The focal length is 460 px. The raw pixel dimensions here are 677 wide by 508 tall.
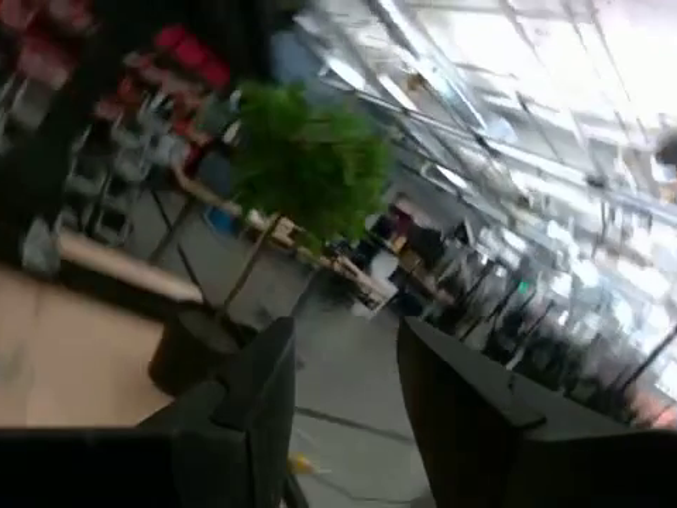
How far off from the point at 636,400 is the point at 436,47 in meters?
3.608

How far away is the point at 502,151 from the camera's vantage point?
493.9 centimetres

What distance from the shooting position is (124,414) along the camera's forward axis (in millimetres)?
496

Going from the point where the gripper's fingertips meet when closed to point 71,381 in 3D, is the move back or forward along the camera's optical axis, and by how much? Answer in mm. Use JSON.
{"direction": "forward", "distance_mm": 371}

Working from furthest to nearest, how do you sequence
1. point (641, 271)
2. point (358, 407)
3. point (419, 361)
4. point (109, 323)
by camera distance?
point (641, 271)
point (358, 407)
point (109, 323)
point (419, 361)

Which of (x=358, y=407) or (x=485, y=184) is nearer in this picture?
(x=358, y=407)

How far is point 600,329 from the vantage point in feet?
14.621

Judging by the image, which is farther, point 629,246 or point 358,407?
point 629,246

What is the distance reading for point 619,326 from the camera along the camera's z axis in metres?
4.401

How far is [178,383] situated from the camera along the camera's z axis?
56.9cm

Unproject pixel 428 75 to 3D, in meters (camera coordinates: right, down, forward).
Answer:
(0.879, -1.773, 4.662)

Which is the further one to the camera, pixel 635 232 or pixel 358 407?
pixel 635 232

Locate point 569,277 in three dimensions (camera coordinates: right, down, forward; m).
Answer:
(2.230, 0.227, 4.650)

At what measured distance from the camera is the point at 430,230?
5131 mm

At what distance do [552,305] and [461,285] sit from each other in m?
0.862

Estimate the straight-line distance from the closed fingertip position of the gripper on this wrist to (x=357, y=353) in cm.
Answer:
426.4

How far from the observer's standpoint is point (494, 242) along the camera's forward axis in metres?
4.949

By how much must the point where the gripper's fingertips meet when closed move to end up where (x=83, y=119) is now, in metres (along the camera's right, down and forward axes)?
(-0.320, -0.188, 0.441)

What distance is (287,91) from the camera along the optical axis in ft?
1.619

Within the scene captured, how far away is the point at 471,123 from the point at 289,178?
4.766 m

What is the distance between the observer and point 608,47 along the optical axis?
10.864ft

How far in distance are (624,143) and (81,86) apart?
4389mm

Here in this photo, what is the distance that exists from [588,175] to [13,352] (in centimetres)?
497.0

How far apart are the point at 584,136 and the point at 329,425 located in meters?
3.290

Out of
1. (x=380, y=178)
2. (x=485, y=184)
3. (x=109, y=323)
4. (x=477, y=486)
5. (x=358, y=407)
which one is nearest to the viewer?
(x=477, y=486)

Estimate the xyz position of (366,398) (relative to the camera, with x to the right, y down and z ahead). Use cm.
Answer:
(20.2, 109.7, 351.1)

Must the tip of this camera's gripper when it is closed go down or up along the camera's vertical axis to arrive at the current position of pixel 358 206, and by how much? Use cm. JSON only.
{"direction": "up", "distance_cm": 7.3}
